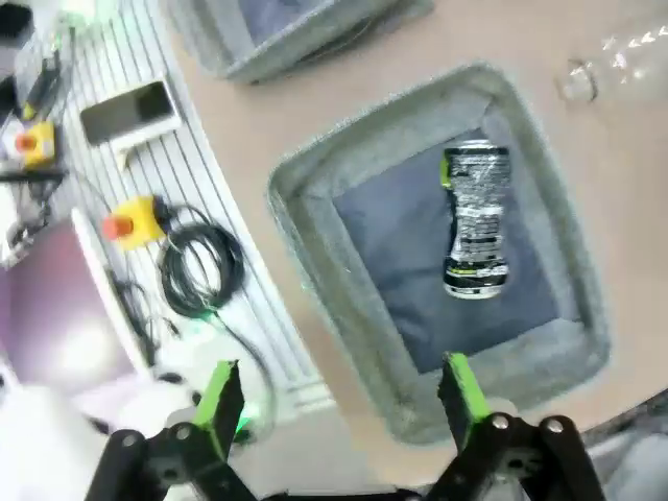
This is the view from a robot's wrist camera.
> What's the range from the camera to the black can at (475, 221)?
It's about 29.8 cm away.
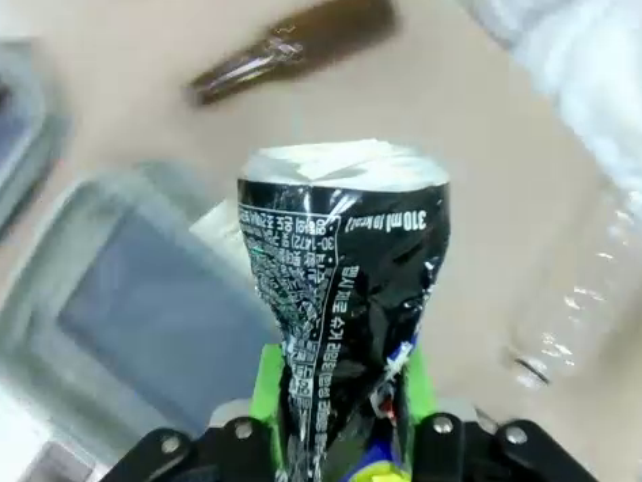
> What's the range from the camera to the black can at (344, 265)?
It's about 10.4 cm away.
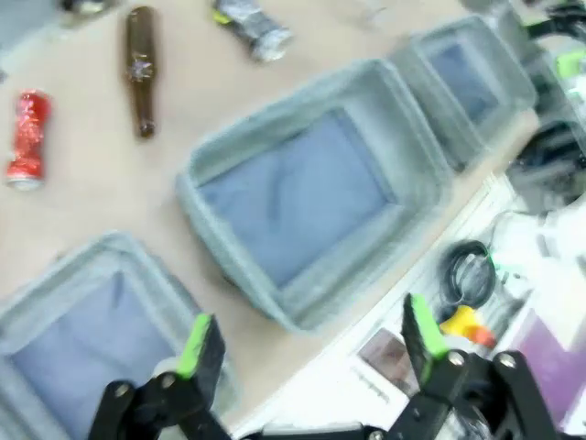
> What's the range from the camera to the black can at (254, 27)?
It's about 40.1 cm away.
